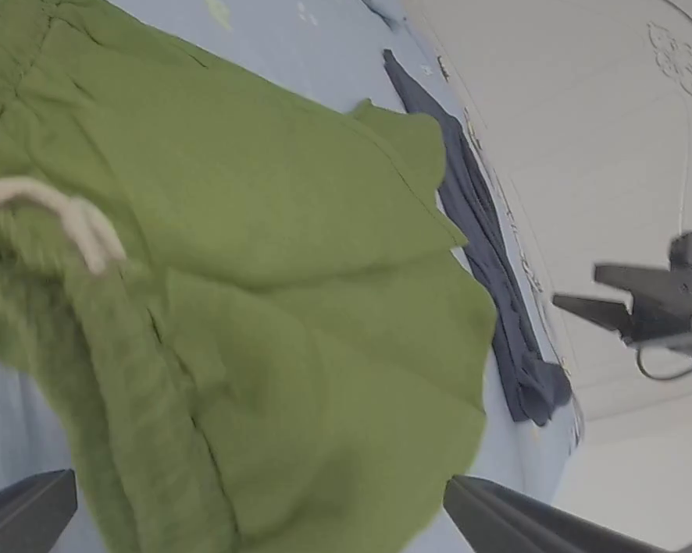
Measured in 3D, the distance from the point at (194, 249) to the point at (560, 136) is 101.8 centimeters.
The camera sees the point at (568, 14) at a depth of 89.7 centimeters.
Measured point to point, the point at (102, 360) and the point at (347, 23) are 65.5 centimeters apart.
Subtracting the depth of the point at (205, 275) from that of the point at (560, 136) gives 76.4 centimeters.
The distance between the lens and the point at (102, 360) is 9.1 centimeters.
